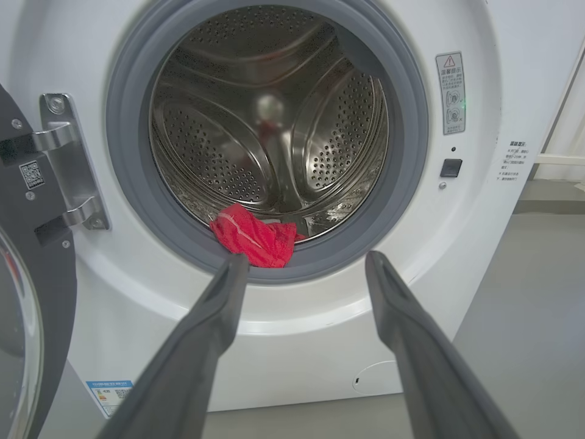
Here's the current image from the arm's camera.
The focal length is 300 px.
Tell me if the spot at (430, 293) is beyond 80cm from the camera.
No.
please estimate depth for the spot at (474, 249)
36.5cm.
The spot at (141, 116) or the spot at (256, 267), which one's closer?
The spot at (141, 116).
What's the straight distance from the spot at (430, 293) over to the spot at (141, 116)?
39.7cm.
